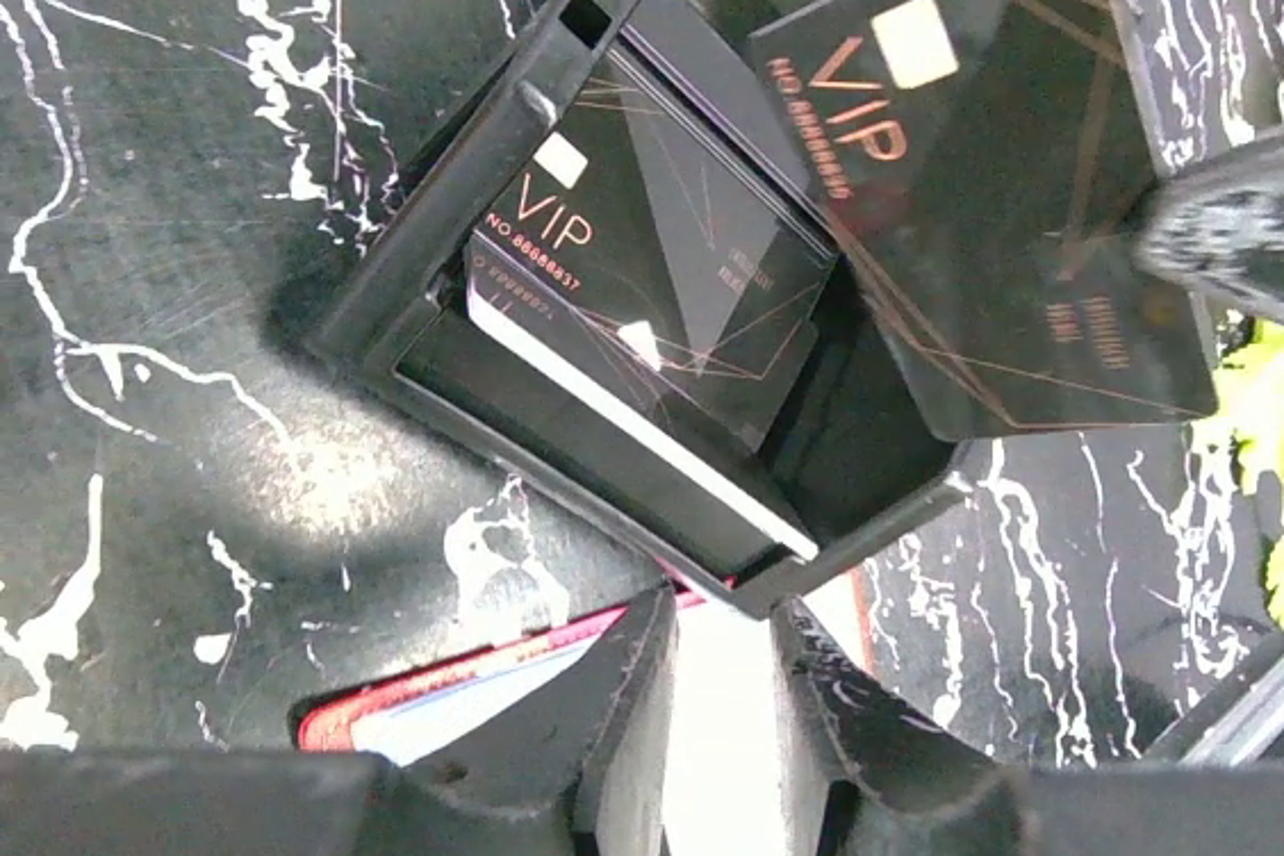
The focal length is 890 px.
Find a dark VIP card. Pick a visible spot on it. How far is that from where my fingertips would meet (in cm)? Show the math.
Where the fingertips would meet: at (720, 613), depth ≈ 14.9 cm
Dark VIP card: at (952, 96), depth ≈ 12.8 cm
Forward = object depth - fingertip depth = 12.8 - 14.9 = -2.1 cm
Right of the fingertips ≈ 3.4 cm
Down from the fingertips ≈ -7.8 cm
Straight-line distance = √(forward² + right² + down²) = √((-2.1)² + 3.4² + (-7.8)²) = 8.8 cm
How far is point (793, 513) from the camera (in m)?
0.201
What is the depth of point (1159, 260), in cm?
12.7
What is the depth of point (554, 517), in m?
0.219
